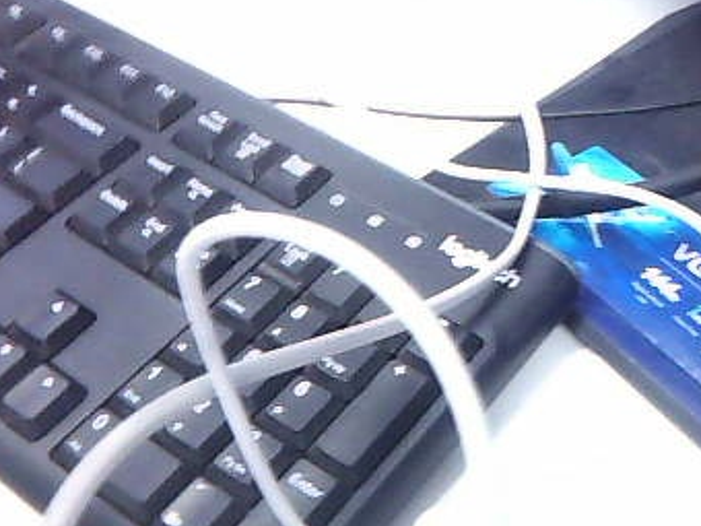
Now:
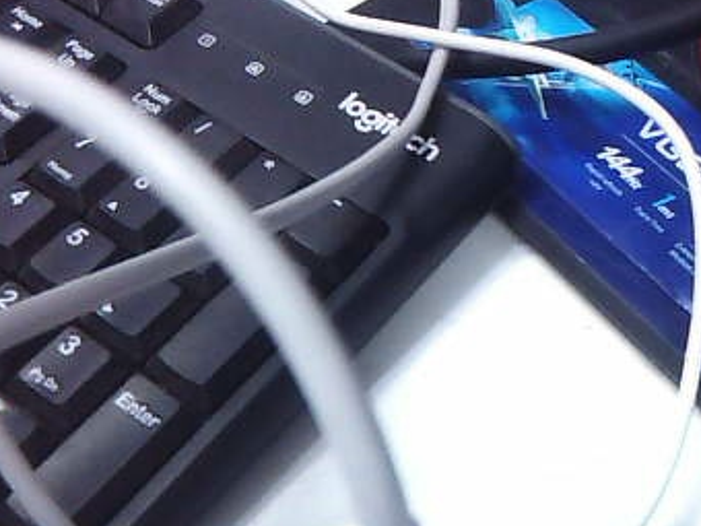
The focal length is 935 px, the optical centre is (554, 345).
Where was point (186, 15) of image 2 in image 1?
[320, 181]
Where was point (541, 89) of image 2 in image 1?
[596, 224]
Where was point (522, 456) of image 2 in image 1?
[592, 518]
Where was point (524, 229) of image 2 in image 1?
[586, 337]
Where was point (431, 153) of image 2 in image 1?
[513, 282]
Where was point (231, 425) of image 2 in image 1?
[372, 497]
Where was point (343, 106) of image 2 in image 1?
[443, 247]
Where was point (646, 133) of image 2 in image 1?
[679, 255]
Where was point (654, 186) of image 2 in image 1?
[689, 299]
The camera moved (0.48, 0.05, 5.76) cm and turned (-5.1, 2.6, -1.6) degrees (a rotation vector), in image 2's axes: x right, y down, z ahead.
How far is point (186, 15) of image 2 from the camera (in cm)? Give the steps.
Match in image 1: (320, 181)
Lens distortion: small
Corrected for the turn = (320, 181) rotated by (5.1, -2.6, 1.6) degrees = (275, 84)
Disparity in x = 275 - 186 = 89 px
Pixels from centre = 275 - 554 = -279 px
Depth = (focal length * move right - pixels from centre * move ahead) / disparity = (935 * 0.48 - (-279) * 5.76) / 89 = (448.8 - (-1607.04)) / 89 = 2055.84 / 89 = 23.1 cm
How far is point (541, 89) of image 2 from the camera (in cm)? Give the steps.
Match in image 1: (596, 224)
Lens distortion: small
Corrected for the turn = (596, 224) rotated by (5.1, -2.6, 1.6) degrees = (558, 139)
Disparity in y = 139 - 89 = 50 px
Pixels from centre = 139 - 345 = -206 px
Depth = (focal length * move down - pixels from centre * move ahead) / disparity = (935 * 0.05 - (-206) * 5.76) / 50 = (46.75 - (-1186.56)) / 50 = 1233.31 / 50 = 24.7 cm
